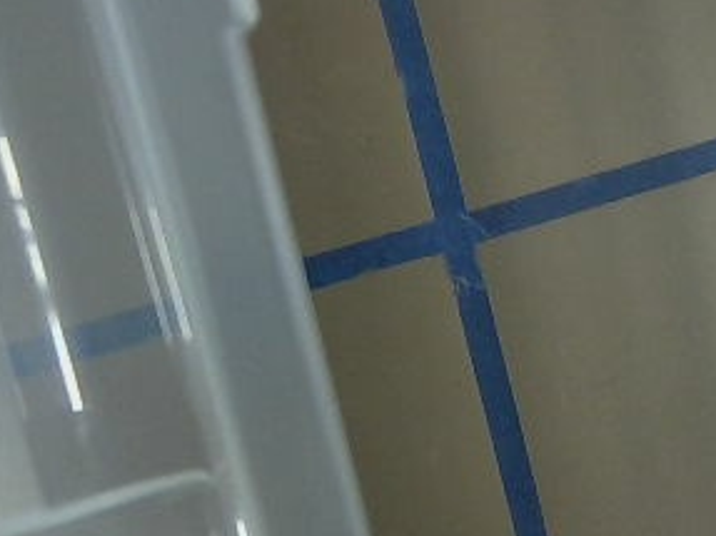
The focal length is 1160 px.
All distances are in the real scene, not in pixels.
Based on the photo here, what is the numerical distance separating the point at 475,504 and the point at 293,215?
4.22 inches

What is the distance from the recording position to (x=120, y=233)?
1.086ft

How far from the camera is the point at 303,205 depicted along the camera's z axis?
0.338 m

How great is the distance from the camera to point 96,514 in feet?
1.129

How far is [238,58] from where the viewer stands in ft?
1.073

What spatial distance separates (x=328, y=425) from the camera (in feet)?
1.150

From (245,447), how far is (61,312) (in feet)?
0.213

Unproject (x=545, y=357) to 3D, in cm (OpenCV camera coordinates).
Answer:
(5.8, 2.8, 35.7)

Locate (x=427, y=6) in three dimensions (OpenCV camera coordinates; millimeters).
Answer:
(20, -76, 332)

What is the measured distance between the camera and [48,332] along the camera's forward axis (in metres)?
0.333

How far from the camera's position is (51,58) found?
0.320 m

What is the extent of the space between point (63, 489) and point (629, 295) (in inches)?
6.91

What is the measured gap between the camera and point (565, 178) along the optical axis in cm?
34.8

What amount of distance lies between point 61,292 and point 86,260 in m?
0.011

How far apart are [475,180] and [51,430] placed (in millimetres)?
138

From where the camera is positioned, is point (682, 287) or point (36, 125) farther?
point (682, 287)

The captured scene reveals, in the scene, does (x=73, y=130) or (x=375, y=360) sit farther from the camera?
(x=375, y=360)

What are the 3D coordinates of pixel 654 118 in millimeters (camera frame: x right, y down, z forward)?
(91, -46, 349)

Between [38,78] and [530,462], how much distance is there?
0.183m

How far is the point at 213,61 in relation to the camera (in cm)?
32.6
